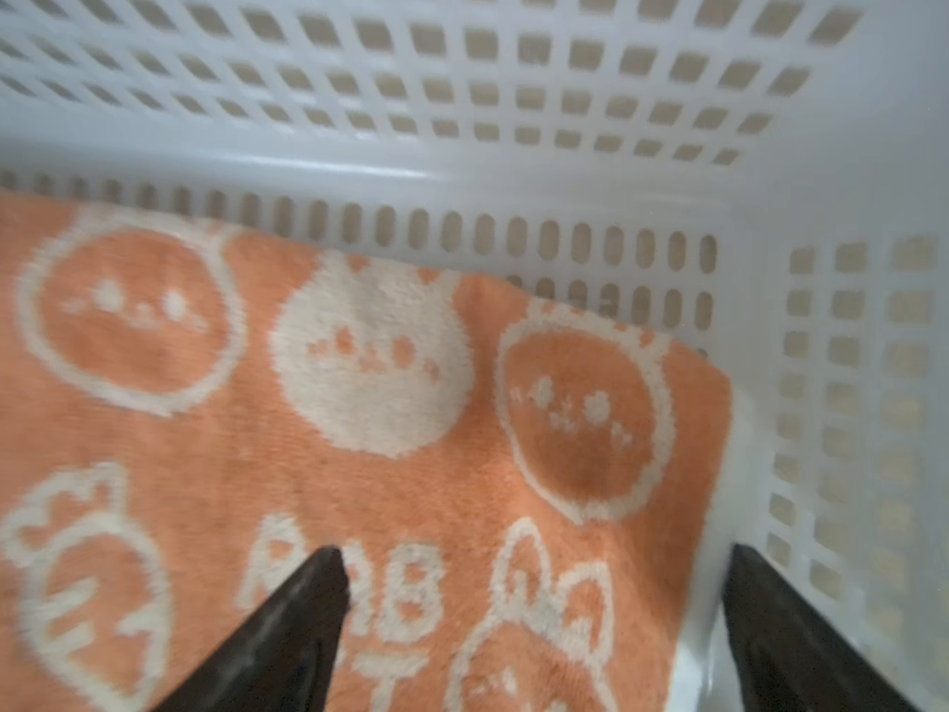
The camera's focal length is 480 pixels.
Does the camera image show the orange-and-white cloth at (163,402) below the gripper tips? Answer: No
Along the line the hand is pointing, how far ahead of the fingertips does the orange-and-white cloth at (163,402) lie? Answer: 0.039 meters
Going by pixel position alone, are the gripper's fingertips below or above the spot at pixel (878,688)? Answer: Above
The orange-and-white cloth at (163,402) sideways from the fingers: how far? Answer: Left 0.094 meters
